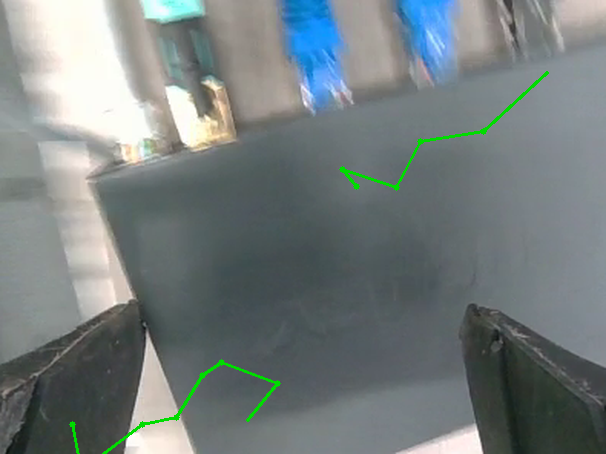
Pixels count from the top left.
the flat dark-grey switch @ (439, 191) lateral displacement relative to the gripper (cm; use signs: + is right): 3.4
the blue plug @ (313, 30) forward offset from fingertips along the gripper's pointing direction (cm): 6.2
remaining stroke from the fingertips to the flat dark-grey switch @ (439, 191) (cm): 2.9
